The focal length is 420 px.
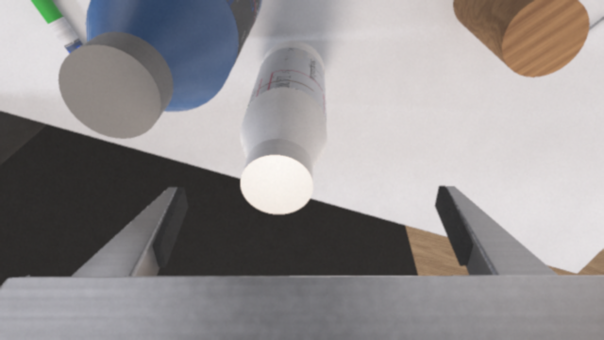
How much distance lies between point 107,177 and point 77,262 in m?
0.17

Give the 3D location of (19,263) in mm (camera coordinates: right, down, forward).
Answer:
(-324, 107, 477)

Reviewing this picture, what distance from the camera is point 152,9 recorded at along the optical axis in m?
0.14

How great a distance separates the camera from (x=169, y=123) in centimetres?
30.4

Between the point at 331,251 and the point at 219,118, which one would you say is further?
the point at 331,251

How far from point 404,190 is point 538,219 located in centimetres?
11.7

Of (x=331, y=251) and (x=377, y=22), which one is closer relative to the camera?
(x=377, y=22)

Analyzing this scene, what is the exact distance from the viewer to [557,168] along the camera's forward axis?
1.033 ft

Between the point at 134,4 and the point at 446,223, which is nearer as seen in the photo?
the point at 446,223

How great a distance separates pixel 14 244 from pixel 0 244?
0.046ft

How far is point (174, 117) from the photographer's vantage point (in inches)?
11.85

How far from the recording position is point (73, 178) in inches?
23.98

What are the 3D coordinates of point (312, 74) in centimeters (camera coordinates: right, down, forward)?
(0.6, -5.3, 23.1)

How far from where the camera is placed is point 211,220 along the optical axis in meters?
0.63

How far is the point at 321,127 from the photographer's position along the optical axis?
0.644ft

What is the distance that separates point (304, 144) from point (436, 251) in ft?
3.92

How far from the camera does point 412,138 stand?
30.4 centimetres
